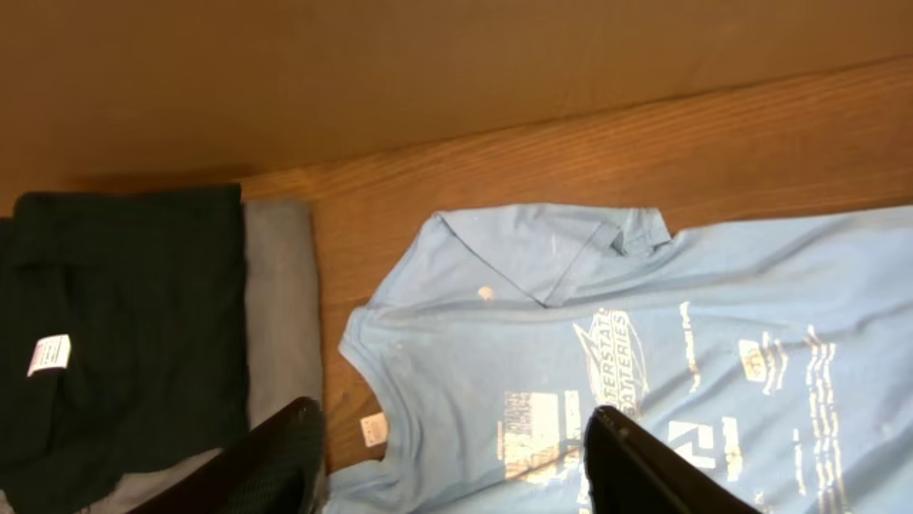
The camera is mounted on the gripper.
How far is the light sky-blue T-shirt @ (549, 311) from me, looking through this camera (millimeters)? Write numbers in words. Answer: four hundred seventy-two millimetres
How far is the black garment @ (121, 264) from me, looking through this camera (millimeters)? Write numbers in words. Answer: three hundred eighty-one millimetres
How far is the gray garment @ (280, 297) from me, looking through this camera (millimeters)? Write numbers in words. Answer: four hundred twenty-one millimetres
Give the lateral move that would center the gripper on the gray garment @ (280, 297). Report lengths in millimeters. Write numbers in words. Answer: left: one hundred sixty-two millimetres
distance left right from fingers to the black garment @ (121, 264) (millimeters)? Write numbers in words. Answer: left: two hundred eighty millimetres
